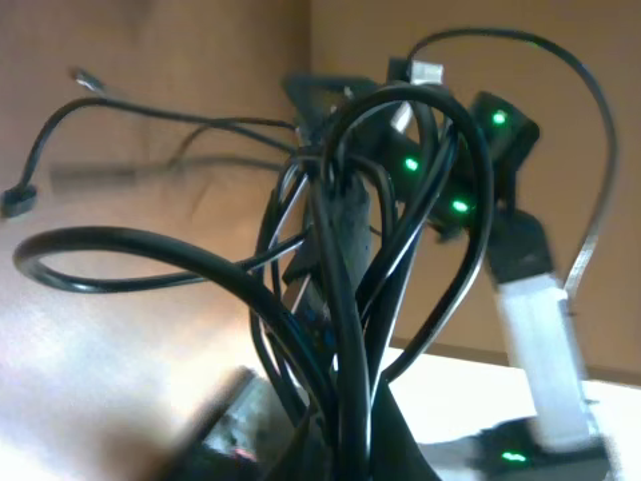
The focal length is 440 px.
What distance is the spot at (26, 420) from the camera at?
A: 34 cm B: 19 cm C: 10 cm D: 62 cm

A

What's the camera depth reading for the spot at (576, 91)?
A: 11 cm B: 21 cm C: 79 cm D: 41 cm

C

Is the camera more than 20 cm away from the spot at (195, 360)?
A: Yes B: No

A

